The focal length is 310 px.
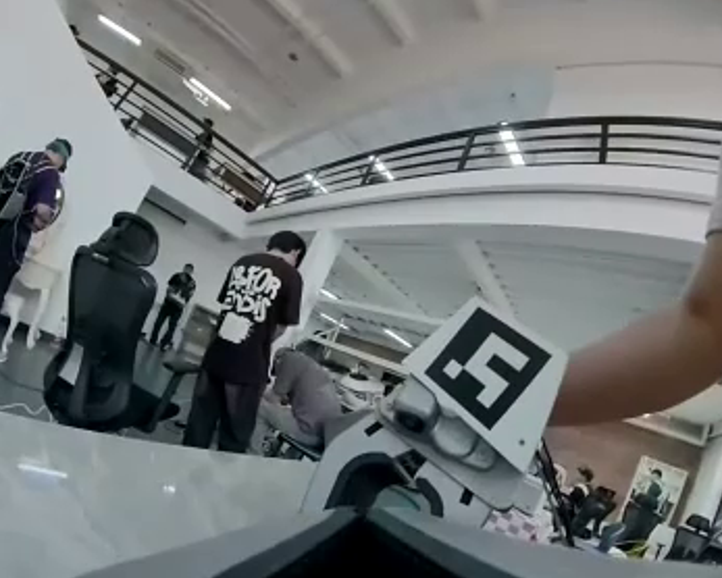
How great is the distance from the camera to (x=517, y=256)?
10.523ft

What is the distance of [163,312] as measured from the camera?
4.953m

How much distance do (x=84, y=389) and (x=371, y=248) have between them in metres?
4.018

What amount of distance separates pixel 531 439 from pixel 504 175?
264.8cm

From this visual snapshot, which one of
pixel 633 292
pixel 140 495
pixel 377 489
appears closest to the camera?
pixel 377 489

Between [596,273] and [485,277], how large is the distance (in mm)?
1191

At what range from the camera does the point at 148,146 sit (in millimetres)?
4309

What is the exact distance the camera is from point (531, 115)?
16.297ft

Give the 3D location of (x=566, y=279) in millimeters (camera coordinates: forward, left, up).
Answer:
(3067, -2199, 174)

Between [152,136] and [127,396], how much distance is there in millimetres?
5139

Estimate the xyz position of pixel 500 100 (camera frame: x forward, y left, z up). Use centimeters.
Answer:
(508.9, -239.8, 340.0)

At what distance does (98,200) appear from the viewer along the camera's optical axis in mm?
2658

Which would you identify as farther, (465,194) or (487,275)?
(487,275)

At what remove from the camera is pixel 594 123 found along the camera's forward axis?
7.796 ft

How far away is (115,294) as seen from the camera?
3.327ft

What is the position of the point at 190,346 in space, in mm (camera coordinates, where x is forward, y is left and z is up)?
(5408, 3217, -981)

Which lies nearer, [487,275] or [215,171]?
[487,275]

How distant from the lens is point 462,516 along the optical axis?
143 millimetres

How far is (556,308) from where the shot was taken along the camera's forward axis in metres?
3.696

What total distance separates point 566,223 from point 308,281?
2.642 metres

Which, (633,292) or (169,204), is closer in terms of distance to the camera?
(633,292)

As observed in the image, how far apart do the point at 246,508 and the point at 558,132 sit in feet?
11.609

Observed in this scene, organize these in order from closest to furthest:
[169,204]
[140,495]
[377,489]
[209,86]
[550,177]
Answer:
[377,489] → [140,495] → [550,177] → [169,204] → [209,86]
